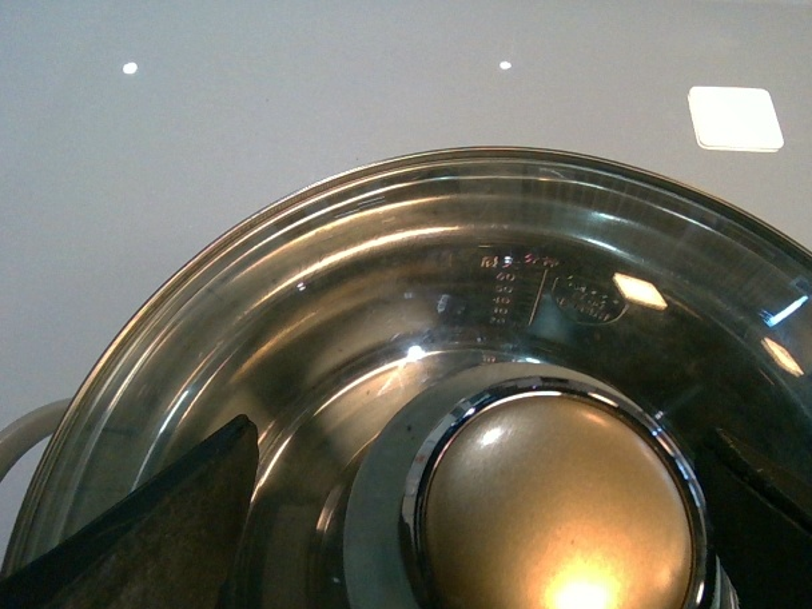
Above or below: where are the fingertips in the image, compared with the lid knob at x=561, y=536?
Above
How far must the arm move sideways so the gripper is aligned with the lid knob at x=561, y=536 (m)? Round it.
Right by 0.01 m
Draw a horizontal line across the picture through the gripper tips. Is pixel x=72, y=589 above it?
No
